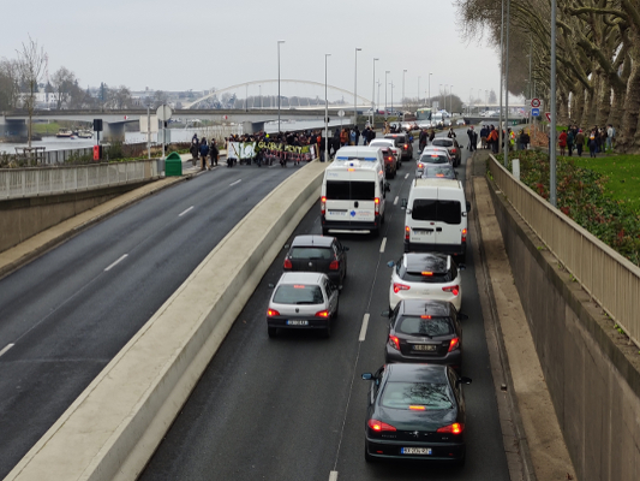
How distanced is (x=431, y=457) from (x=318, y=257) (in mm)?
11885

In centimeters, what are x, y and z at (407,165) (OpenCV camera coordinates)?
(579, -495, 6000)

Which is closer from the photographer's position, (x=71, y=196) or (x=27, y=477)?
(x=27, y=477)

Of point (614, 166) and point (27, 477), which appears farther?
point (614, 166)

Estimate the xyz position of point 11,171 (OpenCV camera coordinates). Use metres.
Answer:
(-10.70, -2.39, 32.11)

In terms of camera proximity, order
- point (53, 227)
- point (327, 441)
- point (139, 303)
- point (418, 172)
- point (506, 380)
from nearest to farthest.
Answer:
1. point (327, 441)
2. point (506, 380)
3. point (139, 303)
4. point (53, 227)
5. point (418, 172)

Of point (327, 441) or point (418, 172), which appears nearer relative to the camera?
point (327, 441)

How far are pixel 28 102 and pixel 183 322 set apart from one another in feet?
161

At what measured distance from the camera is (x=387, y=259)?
29948 millimetres

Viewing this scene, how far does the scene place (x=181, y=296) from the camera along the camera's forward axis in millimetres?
23183

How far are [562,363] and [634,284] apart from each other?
15.9 feet

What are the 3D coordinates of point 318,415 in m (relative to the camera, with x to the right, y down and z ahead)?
(-0.02, 3.34, 17.40)

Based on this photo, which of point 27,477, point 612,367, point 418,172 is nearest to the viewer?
point 612,367

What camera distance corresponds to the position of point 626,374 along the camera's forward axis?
10621 mm

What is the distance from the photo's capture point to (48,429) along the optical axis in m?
16.0

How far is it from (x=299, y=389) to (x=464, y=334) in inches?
210

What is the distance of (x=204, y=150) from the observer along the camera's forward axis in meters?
54.4

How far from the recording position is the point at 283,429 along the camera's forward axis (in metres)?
16.7

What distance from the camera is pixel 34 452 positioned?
14.4 meters

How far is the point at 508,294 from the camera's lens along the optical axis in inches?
1012

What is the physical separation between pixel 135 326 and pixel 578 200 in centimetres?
1362

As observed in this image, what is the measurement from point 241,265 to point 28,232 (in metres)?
11.0

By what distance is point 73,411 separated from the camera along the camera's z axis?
16037 mm
